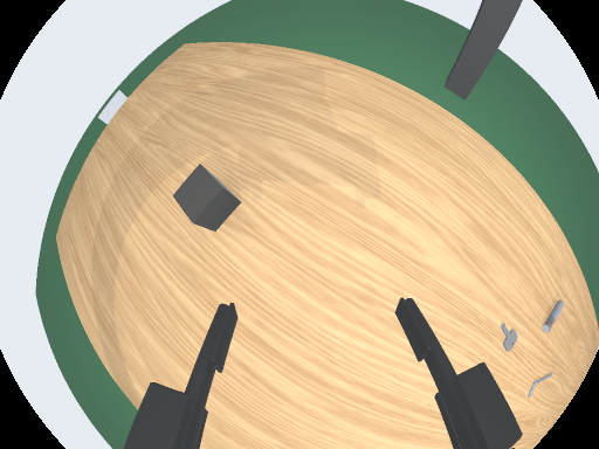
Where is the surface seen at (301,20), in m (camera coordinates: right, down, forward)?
(0.020, -2.332, 1.458)

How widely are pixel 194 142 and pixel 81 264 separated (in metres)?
0.360

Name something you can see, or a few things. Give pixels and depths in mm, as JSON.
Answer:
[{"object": "cube", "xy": [206, 199], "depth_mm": 165}]

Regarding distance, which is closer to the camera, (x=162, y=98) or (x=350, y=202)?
(x=350, y=202)

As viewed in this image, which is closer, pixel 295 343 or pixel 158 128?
pixel 295 343

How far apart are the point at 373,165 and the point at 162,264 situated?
27.1cm

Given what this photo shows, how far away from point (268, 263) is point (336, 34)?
2.218 meters

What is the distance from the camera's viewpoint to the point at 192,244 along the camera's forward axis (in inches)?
8.02

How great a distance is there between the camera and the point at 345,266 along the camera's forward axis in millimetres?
181

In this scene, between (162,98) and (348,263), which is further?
(162,98)

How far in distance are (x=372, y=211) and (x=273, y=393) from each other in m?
0.217

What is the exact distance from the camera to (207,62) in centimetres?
28.8

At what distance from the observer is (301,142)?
214 millimetres

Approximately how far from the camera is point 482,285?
15.4cm

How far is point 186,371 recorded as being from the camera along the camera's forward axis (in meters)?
0.172

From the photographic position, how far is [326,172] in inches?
7.96

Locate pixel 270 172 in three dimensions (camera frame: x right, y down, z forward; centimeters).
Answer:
(-3.1, -5.6, 21.0)

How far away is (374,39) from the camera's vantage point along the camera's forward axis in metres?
1.252
